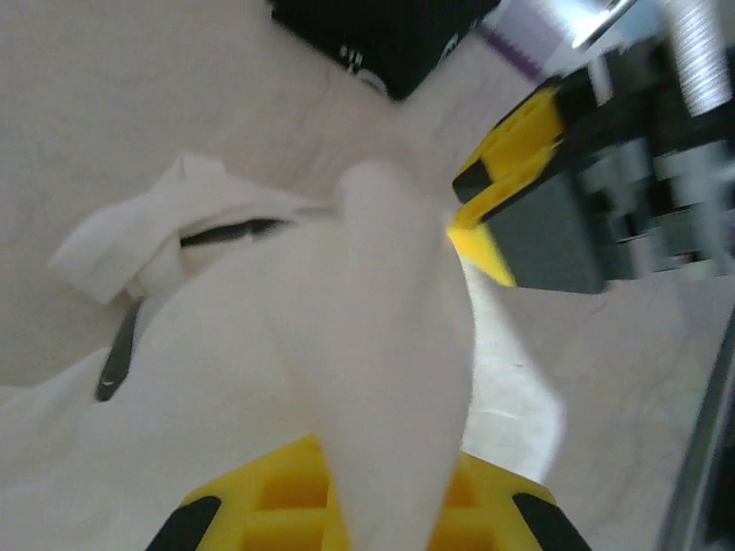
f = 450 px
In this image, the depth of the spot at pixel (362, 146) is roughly 40.5 centimeters.
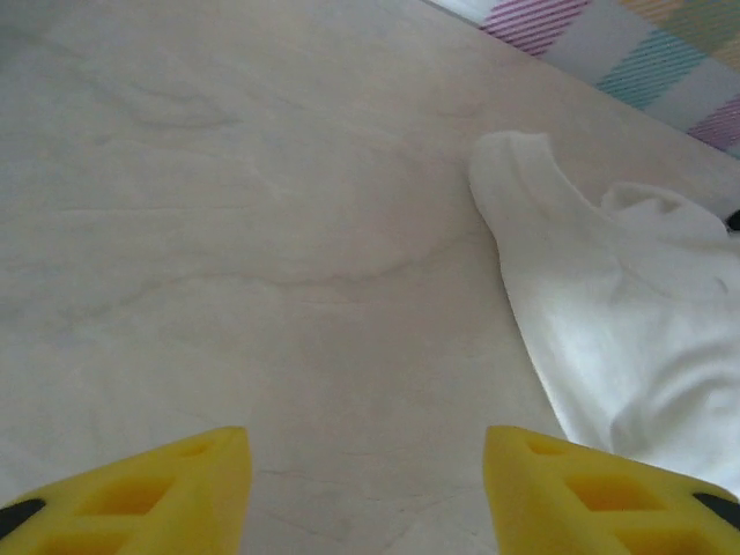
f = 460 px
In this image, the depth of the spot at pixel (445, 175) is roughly 37.1 centimeters.
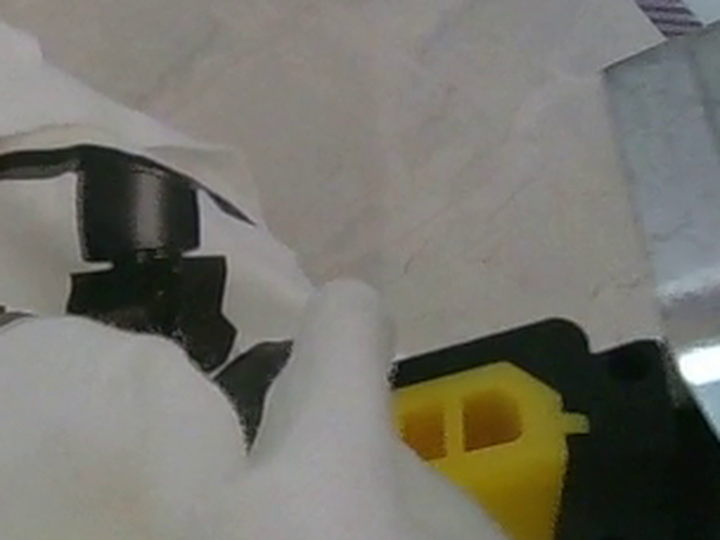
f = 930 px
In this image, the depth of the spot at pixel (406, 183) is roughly 46.2 centimeters.
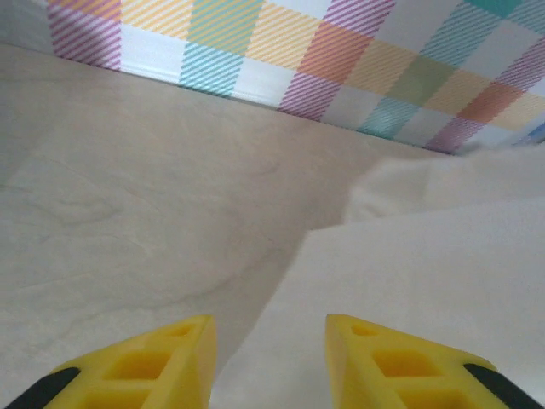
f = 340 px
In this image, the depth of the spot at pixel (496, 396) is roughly 5.5 centimeters.
